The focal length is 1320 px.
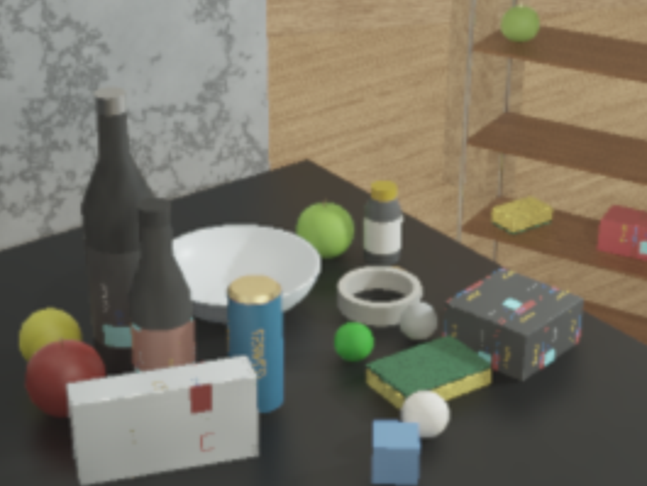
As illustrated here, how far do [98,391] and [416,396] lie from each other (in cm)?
30.1

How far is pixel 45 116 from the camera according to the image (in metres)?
1.718

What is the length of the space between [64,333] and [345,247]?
387 millimetres

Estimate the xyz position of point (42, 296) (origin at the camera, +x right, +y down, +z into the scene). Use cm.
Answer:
(-32.4, 6.1, 151.2)

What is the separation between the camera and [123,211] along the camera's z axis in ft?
4.160

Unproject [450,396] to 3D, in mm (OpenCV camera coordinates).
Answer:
(126, 153, 1326)

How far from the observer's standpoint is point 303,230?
5.150 ft

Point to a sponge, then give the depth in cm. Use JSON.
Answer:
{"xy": [428, 372], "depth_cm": 132.7}

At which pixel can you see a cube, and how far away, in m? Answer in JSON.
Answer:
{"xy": [396, 453], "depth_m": 1.188}

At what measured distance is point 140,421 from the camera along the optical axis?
1184 mm

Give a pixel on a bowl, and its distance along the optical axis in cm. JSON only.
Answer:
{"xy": [240, 257], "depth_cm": 155.5}

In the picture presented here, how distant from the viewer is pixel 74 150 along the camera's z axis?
5.784ft

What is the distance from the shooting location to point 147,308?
1.211m

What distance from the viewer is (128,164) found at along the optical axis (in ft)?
4.167

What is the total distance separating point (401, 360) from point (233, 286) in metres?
0.203

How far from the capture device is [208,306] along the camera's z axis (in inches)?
55.06
